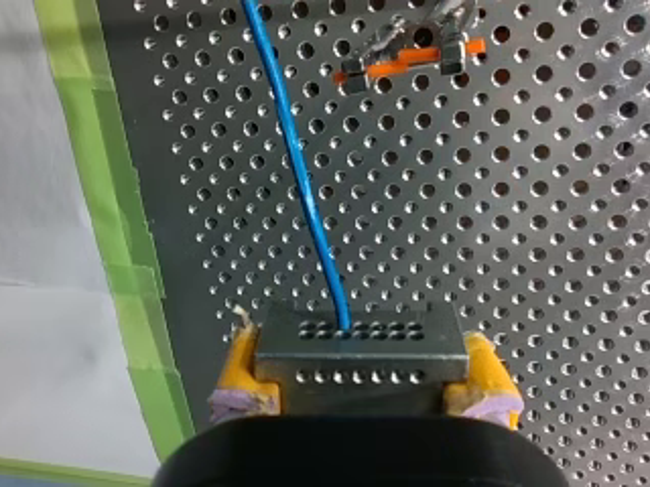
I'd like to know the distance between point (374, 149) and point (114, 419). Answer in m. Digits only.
0.331
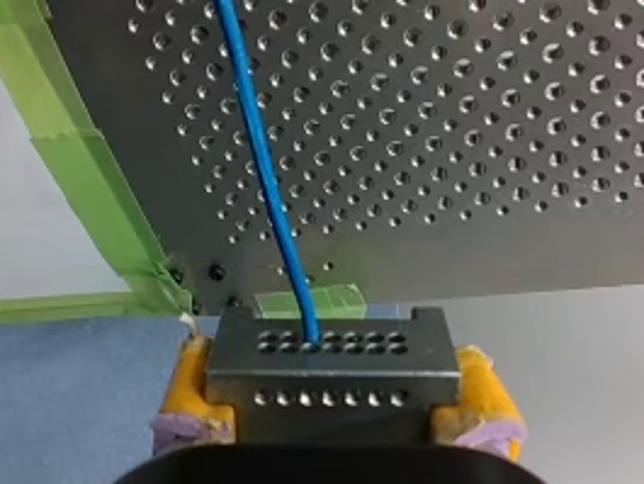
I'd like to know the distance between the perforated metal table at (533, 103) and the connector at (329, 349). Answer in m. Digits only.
0.266
